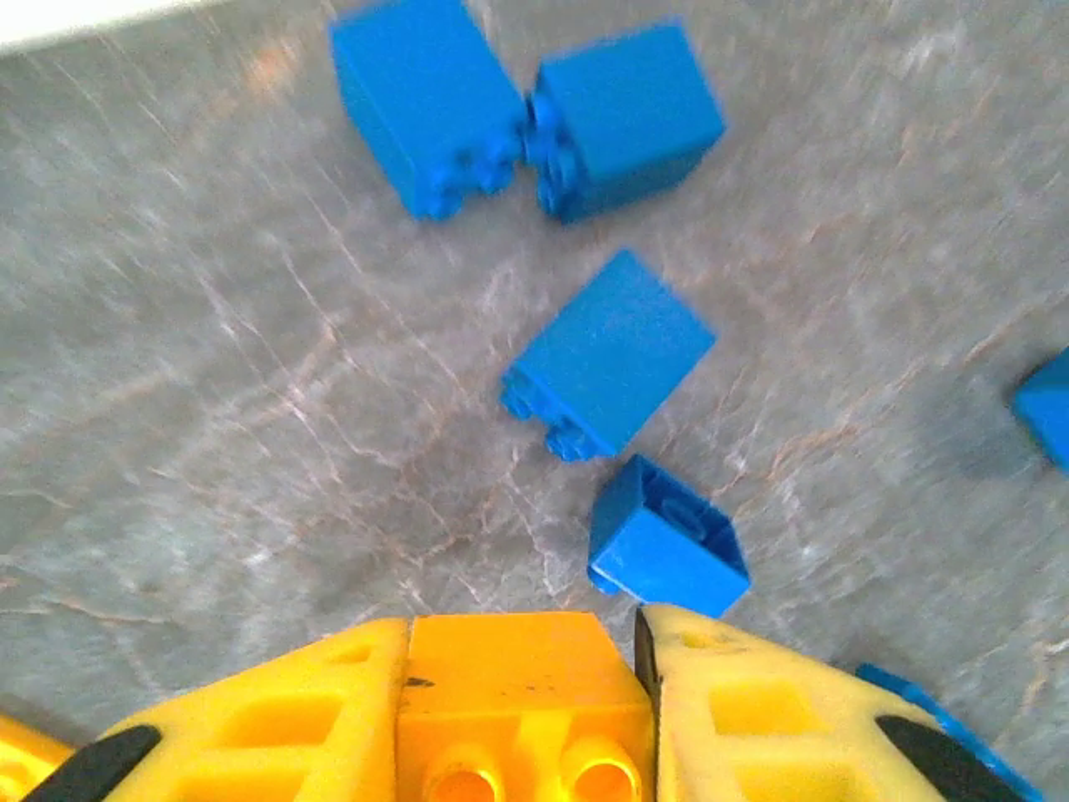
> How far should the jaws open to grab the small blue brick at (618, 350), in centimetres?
4.2 centimeters.
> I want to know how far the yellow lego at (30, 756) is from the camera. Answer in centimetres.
14.2 centimeters.
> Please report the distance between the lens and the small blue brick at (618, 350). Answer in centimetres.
15.0 centimeters.
